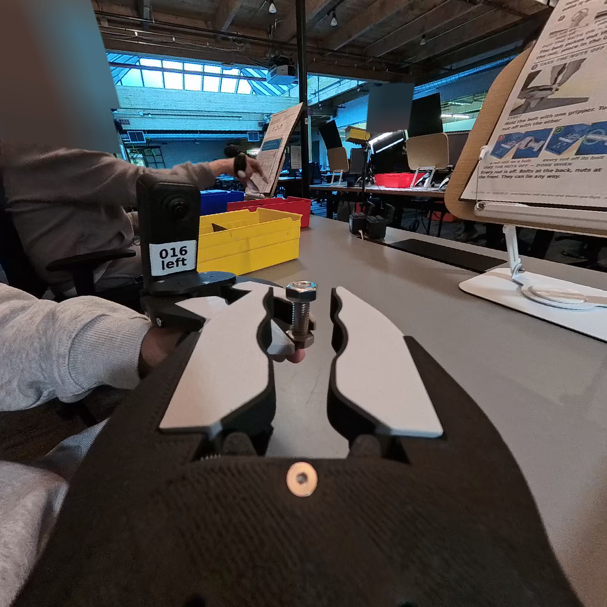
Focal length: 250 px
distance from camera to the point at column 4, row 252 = 0.74 metres
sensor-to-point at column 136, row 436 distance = 0.06 metres
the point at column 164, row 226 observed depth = 0.21 metres
